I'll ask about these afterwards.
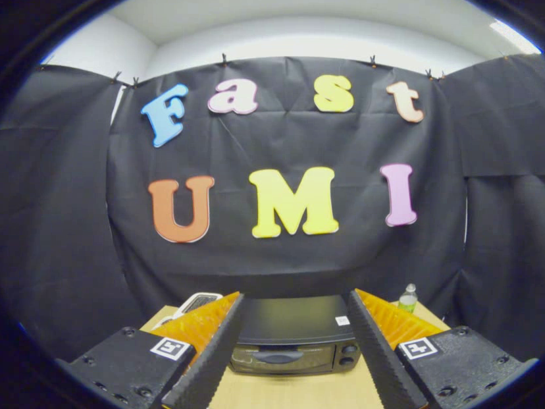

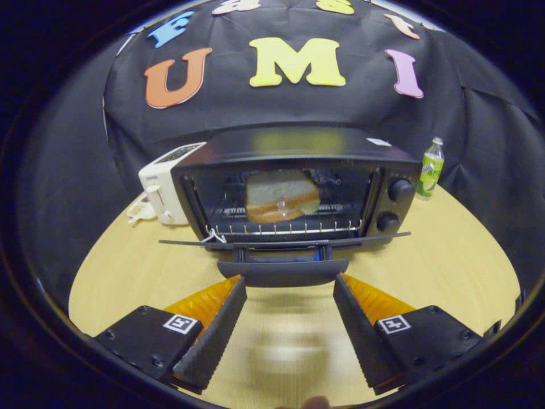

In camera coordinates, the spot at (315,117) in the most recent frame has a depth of 0.567 m.
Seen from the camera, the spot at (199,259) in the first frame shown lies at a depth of 0.843 m.
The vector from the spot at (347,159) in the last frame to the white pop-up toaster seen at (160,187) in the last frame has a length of 0.341 m.
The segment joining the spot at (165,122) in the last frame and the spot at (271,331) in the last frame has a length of 0.804 m.
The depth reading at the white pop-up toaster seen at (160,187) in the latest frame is 0.329 m.
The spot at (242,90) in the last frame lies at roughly 0.531 m from the camera.
